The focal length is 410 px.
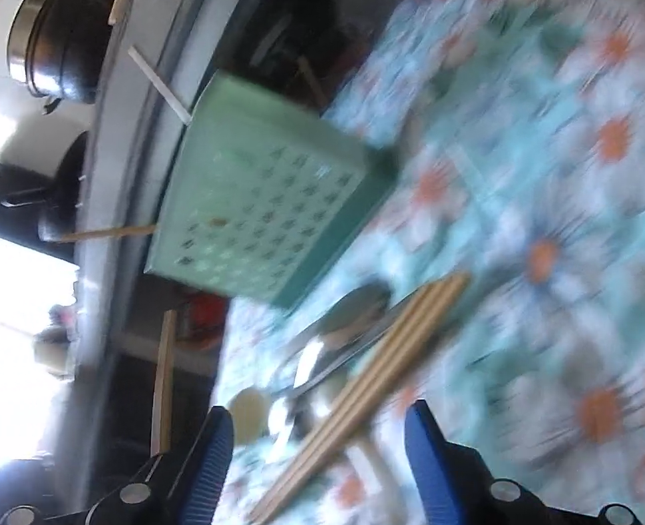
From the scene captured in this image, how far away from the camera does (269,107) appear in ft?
0.860

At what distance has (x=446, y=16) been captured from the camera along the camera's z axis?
289mm

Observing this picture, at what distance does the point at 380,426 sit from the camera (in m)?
0.189

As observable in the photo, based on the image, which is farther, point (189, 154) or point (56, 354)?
point (56, 354)

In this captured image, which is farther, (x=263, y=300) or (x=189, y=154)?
(x=263, y=300)

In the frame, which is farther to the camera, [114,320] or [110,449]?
[110,449]

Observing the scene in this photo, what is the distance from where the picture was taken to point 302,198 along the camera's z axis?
29.0 centimetres

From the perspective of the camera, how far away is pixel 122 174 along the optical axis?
0.527 meters

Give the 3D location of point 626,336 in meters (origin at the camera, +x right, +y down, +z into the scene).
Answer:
(0.098, 0.020, 0.103)

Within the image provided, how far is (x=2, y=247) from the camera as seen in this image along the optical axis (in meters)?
1.042

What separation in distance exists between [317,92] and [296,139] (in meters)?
0.480

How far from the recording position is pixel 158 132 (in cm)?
52.7

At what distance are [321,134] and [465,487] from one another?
0.793 ft

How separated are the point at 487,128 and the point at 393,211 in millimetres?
81

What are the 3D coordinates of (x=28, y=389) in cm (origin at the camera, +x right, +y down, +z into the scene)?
(-131.6, 52.1, 141.7)

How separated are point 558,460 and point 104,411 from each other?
1.316m

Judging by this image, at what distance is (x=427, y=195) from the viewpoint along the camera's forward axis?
0.749 feet
